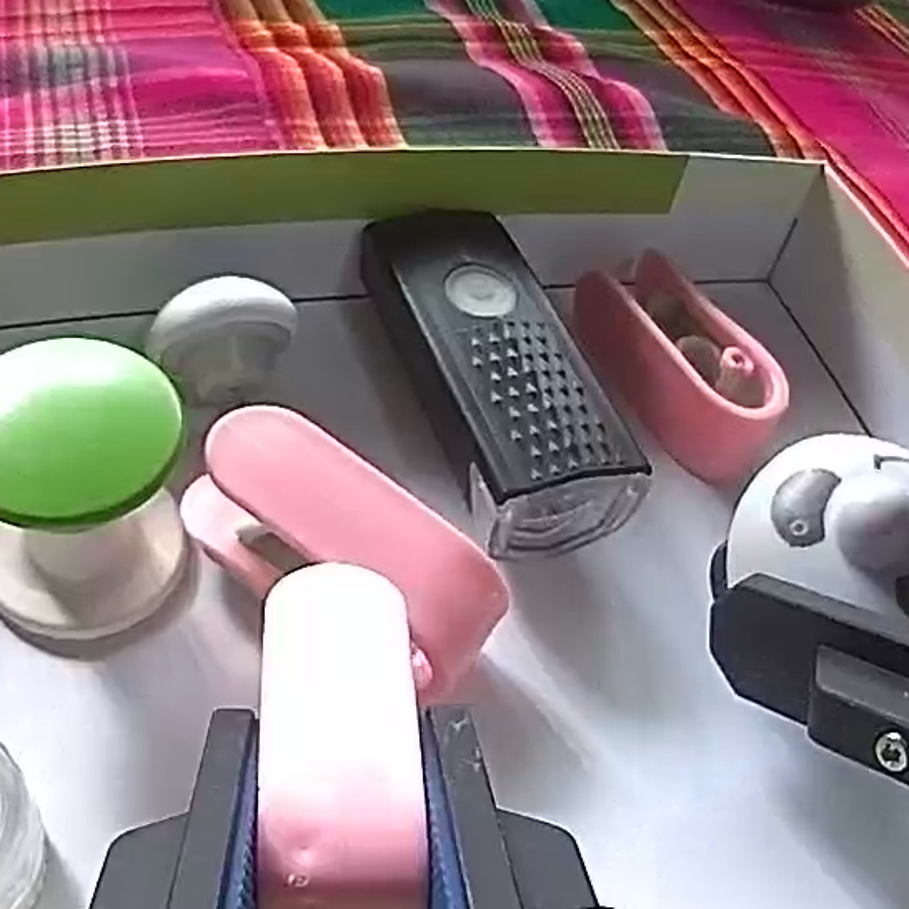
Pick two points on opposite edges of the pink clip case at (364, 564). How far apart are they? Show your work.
Physical span ~ 4.6 cm
Edge pixels: (204, 451), (481, 646)
Span in the image = sqrt((481 - 204)**2 + (646 - 451)**2) = 339 px
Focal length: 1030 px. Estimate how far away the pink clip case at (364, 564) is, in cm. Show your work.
Depth = focal length * physical span / span in the image = 1030 * 4.6 / 339 = 14.0 cm
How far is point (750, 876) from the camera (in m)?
0.135
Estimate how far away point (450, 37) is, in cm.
28.5
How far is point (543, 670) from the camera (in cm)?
15.4
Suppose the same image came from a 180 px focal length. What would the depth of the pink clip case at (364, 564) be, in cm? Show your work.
Depth = focal length * physical span / span in the image = 180 * 4.6 / 339 = 2.4 cm
